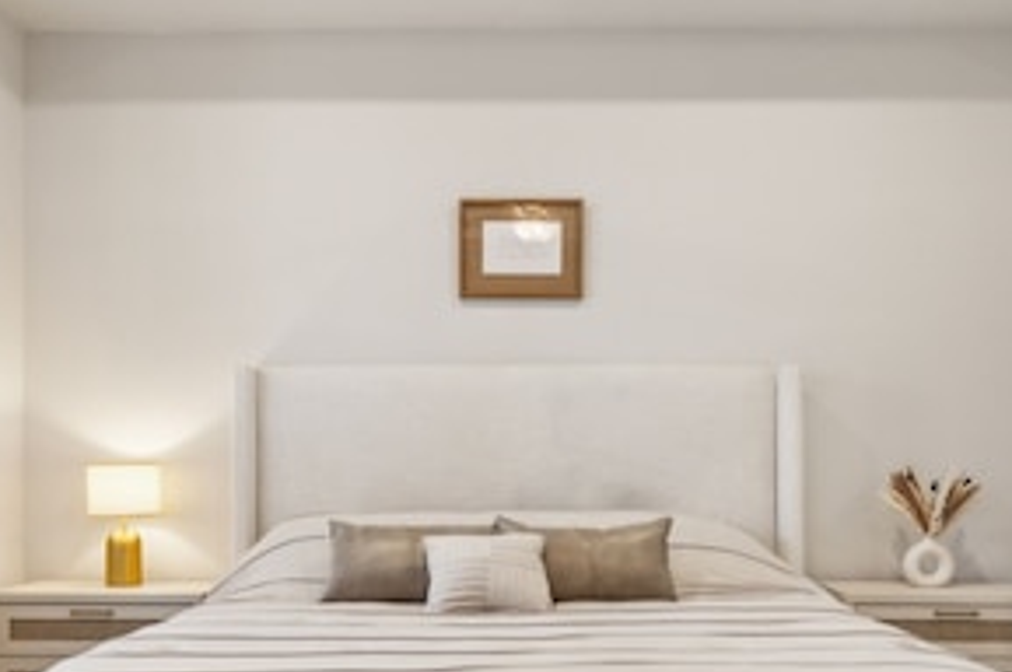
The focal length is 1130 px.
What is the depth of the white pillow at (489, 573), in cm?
310.0
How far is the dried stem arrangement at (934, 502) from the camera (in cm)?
409.0
